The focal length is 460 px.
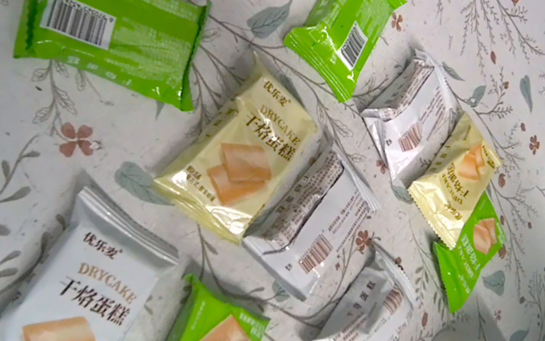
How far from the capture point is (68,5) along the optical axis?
192 mm

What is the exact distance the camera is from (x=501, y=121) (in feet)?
1.252

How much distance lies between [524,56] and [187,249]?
1.126ft

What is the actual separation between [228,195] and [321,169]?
0.063 metres

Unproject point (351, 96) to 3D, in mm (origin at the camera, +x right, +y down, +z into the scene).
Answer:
(49, -43, 278)

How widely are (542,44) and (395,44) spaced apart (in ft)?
0.671

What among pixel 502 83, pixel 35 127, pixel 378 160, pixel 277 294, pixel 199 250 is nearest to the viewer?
pixel 35 127

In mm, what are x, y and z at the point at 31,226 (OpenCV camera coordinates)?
(-100, 21, 203)

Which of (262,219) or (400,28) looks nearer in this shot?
(262,219)

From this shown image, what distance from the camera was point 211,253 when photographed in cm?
24.5

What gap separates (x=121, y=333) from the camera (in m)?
0.209

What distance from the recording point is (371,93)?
30.2 centimetres

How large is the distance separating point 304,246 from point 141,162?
9.5cm

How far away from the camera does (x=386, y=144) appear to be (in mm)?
287

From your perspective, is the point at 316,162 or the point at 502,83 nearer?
the point at 316,162

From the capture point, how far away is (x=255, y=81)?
234 mm

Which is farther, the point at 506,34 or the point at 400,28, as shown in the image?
the point at 506,34

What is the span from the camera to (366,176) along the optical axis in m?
0.300

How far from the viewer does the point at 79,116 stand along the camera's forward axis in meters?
0.210

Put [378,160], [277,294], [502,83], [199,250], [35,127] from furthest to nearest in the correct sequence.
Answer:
1. [502,83]
2. [378,160]
3. [277,294]
4. [199,250]
5. [35,127]

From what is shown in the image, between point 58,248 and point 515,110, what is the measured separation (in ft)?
1.214

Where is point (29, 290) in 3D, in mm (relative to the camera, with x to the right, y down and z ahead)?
(-94, 44, 191)
